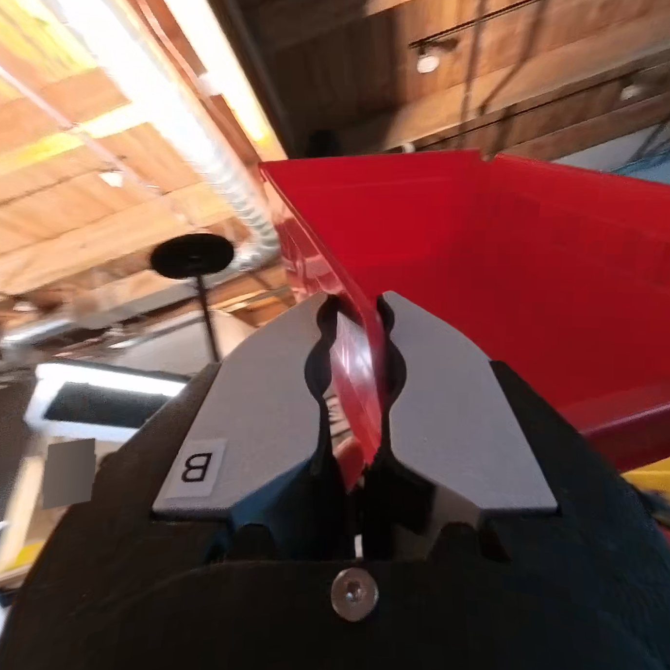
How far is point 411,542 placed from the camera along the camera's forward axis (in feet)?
0.295

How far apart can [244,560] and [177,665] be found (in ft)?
0.045

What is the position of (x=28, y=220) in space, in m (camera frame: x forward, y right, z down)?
(3.610, -2.665, -1.010)

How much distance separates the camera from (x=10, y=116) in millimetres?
2533

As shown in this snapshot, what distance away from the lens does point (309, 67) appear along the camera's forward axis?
111.33 inches

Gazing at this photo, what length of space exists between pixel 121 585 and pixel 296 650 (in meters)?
0.027

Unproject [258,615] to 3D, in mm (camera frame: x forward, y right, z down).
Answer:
(49, -9, 34)

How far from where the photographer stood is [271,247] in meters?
3.560

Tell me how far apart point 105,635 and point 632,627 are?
0.212 feet

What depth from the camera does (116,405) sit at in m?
0.739

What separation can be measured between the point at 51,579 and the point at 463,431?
68mm

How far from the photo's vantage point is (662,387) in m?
0.133

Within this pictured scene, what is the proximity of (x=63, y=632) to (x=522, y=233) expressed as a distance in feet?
1.098

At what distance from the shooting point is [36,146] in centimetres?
246.9

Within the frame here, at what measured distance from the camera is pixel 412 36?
2774 mm

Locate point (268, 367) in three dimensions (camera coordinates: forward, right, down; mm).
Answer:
(94, -15, 8)

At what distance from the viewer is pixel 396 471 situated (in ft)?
0.230
